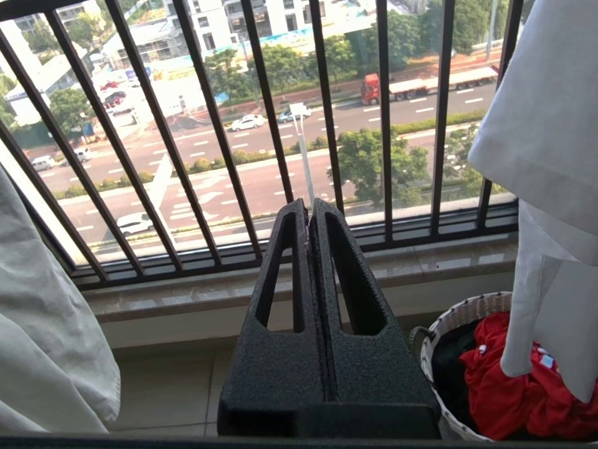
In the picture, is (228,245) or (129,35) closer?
(129,35)

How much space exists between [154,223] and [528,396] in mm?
835

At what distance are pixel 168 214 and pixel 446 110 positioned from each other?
0.670 metres

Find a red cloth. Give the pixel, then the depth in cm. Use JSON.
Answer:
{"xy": [521, 386], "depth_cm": 69.4}

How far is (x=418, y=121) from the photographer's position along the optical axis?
0.886 m

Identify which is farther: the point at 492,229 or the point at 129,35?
the point at 492,229

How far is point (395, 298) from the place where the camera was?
1.023 meters

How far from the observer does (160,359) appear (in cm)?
110.8

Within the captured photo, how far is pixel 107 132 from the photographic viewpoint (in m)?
0.850

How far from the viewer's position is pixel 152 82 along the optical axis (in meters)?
0.797

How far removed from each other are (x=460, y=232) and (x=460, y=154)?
0.636 feet

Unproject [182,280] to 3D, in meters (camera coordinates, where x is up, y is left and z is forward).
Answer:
(-0.148, 0.298, 1.046)

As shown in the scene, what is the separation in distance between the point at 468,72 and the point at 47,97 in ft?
2.805

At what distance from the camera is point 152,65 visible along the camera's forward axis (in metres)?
0.777

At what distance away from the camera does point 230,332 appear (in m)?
1.059

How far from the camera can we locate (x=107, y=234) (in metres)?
1.015

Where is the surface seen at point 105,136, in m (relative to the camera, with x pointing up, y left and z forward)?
(0.189, 0.416, 0.862)

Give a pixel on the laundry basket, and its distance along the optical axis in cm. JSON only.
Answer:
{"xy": [471, 309], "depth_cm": 84.2}

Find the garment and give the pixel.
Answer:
[577,125]
